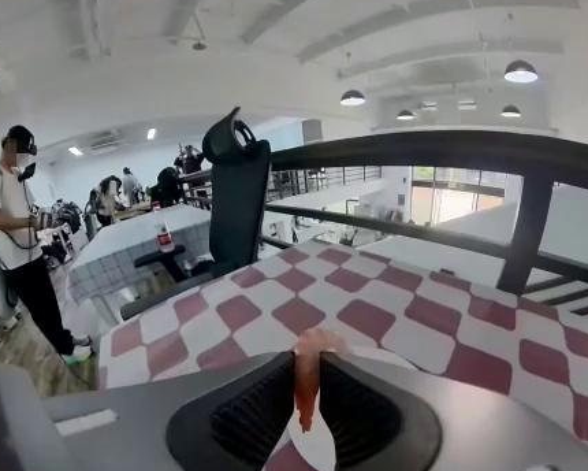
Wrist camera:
- The shrimp @ [305, 390] is how far from the camera in metres? Answer in JSON.
- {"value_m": 0.093}
- Given the surface at [274, 348] and the surface at [222, 129], return the one farther from the camera. Answer in JSON.
- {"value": "surface at [222, 129]"}
- What's the distance to the surface at [415, 136] from the camera position in metres? Answer in JSON.
- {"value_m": 0.388}
- In three-dimensional space, how far apart are the surface at [222, 129] and the shrimp @ [305, 390] in metres? Answer in JSON.
- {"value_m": 0.773}
